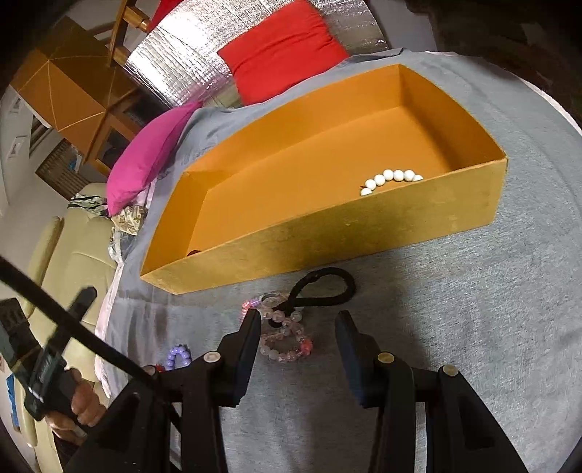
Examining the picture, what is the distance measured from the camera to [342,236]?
13.8 centimetres

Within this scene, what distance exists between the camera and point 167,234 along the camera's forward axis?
28.7cm

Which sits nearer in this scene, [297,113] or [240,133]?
[297,113]

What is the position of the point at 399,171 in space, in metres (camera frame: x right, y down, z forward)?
(0.087, -0.070, 0.160)

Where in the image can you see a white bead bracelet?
(389, 176)

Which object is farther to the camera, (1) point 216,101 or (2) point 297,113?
(1) point 216,101

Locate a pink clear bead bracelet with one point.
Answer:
[284, 342]

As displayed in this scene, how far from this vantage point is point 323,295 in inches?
6.42

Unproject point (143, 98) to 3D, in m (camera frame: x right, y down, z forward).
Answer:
(-0.741, -0.774, 0.694)

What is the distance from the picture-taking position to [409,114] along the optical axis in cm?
19.9

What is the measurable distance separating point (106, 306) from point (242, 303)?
0.679 m

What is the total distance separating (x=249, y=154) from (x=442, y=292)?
0.991 ft

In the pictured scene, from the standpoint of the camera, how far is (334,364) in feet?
0.445

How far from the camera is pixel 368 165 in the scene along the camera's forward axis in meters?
0.194

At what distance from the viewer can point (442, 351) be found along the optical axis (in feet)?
0.338

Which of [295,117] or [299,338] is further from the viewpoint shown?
[295,117]

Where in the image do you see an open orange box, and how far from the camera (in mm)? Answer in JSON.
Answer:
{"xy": [364, 233], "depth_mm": 134}

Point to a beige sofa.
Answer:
(69, 262)

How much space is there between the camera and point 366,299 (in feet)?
0.474

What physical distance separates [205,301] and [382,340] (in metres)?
0.192

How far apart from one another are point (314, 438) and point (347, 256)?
13.5 cm
